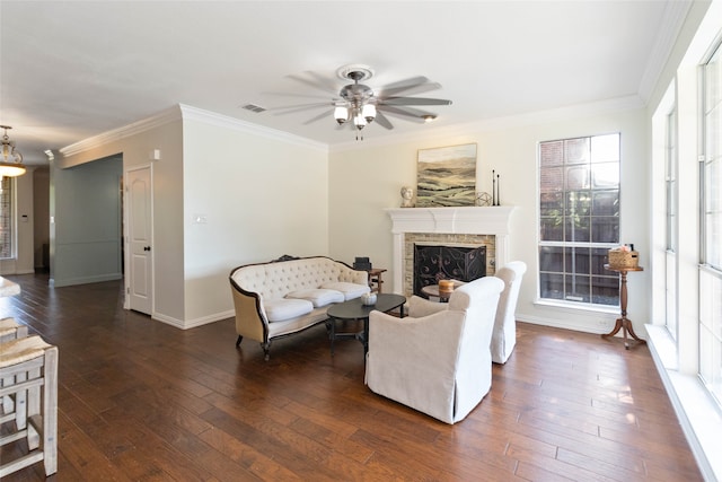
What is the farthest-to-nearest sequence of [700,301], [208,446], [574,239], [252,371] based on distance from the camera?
[574,239], [252,371], [700,301], [208,446]

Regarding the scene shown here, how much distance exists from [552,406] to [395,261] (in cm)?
342

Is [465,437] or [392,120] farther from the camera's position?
[392,120]

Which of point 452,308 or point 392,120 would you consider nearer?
point 452,308

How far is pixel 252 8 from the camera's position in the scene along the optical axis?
242cm

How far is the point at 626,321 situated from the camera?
12.9 ft

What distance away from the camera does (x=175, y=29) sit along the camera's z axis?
8.79 feet

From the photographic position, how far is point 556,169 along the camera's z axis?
4.68 metres

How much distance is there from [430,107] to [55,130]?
5.55m

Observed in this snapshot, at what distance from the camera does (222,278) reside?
16.6 ft

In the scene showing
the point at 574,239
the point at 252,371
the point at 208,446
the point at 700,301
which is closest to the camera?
the point at 208,446

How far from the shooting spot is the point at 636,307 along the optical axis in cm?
419

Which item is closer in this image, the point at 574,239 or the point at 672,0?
the point at 672,0

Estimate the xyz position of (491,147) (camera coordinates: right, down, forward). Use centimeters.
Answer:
(180, -129, 505)

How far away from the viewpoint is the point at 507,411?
8.50ft

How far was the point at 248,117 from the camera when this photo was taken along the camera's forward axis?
4.89 metres

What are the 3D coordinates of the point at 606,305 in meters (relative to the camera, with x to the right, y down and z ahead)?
(2.97, 0.78, 4.43)

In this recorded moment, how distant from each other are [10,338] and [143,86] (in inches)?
104

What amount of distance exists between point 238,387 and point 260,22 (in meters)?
2.78

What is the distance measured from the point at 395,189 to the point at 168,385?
13.6 feet

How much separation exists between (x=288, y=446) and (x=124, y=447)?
984 millimetres

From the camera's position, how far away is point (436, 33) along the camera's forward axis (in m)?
2.73

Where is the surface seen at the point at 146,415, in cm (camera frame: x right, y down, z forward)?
(-150, 122, 255)
